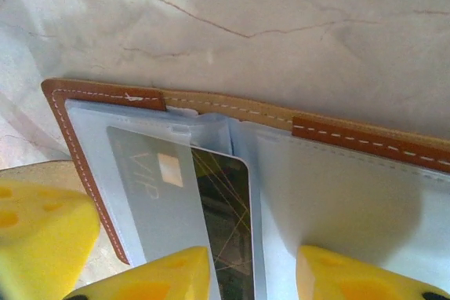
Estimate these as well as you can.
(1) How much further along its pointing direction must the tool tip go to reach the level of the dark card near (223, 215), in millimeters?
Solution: 8mm
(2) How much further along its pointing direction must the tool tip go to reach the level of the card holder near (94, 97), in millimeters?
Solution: 37mm
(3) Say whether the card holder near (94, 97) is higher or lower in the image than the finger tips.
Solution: higher
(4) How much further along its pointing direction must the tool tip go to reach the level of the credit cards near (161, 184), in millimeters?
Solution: 19mm
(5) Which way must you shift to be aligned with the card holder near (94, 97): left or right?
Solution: left
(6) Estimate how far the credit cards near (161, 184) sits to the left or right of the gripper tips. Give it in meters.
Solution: 0.031m to the left
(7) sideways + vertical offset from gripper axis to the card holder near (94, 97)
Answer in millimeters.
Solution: 56mm to the left, 40mm up
